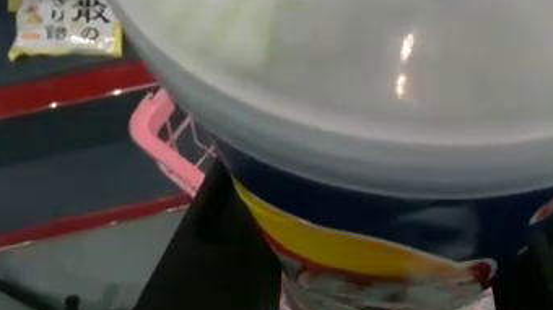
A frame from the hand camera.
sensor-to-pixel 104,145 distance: 1077 mm.
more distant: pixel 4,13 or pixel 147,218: Pixel 147,218.
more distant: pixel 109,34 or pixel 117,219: Pixel 117,219.
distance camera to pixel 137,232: 1104 mm.
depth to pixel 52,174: 1067 mm.
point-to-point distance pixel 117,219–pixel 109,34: 505 mm.
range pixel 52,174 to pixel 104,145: 106 mm.
